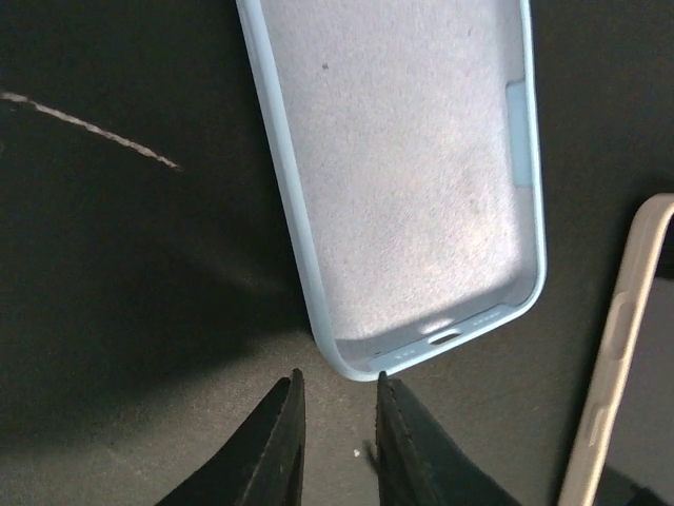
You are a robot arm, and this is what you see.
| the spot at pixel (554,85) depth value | 13.3 cm |
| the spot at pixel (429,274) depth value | 12.1 cm |
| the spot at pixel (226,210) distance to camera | 9.9 cm |
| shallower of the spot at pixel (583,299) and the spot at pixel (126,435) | the spot at pixel (126,435) |
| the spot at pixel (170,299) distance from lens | 9.7 cm |
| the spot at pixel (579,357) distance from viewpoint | 16.4 cm |
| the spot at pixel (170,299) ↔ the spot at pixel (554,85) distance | 13.3 cm |
